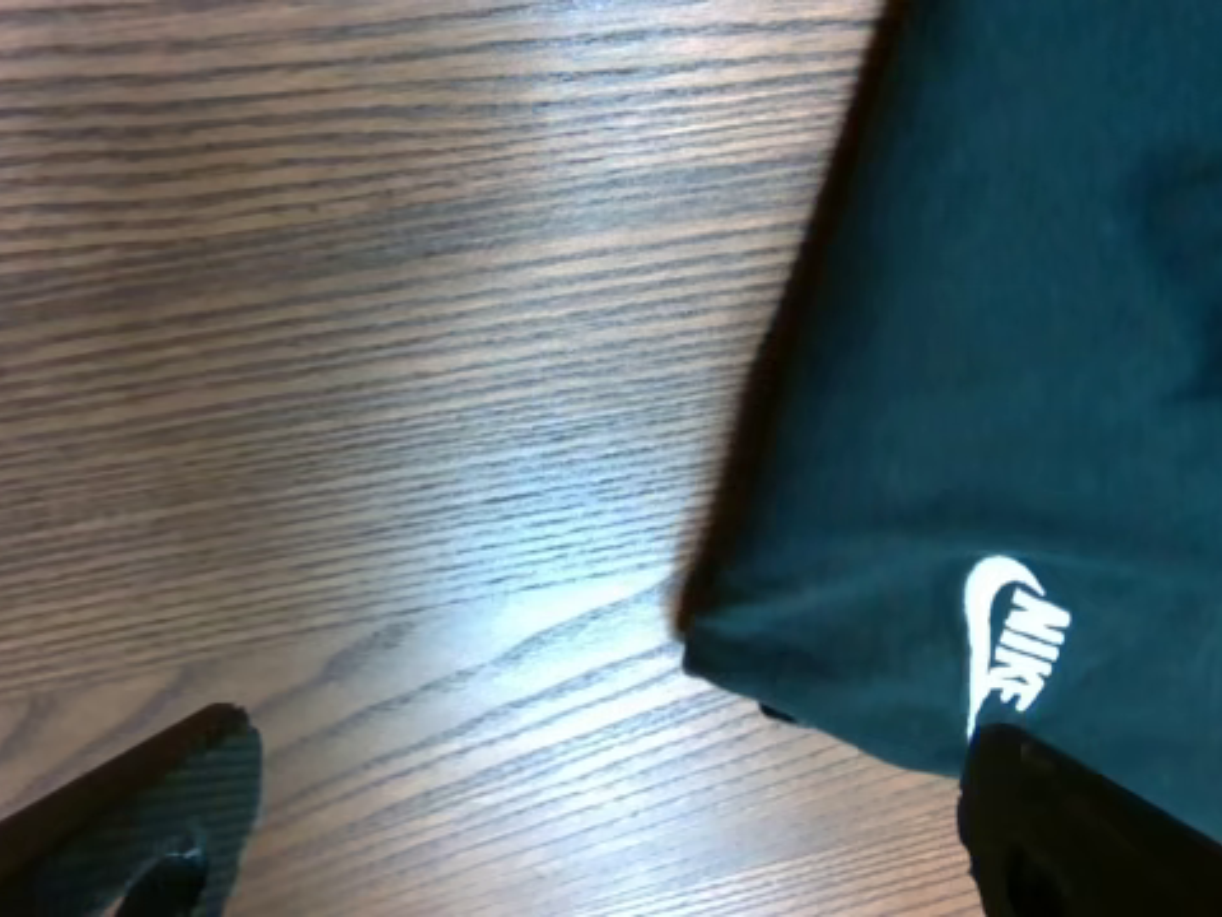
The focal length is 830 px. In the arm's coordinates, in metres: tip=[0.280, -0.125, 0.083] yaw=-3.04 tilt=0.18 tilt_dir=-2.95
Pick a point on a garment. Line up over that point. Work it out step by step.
Garment: at (1075, 538)
Where the gripper would land: (533, 434)
Error right in the image ≈ 0.130 m
Error up in the image ≈ -0.031 m
Image right, in the arm's axes = (cos(yaw), sin(yaw)) = (cos(-3.04), sin(-3.04)) = (-0.995, -0.101)
Image up, in the arm's axes = (-sin(yaw), cos(yaw)) = (0.101, -0.995)
Move = error right * image right + error up * image up = 0.130 * (-0.995, -0.101) + (-0.031) * (0.101, -0.995) = (-0.132, 0.018) m
New position = tip + move = (0.280, -0.125) + (-0.132, 0.018) = (0.148, -0.107) m
Distance to move = sqrt((-0.132)^2 + 0.018^2) = 0.133 m
Lined up to begin with (within 0.02 m)? 0.133 >= 0.02, so no
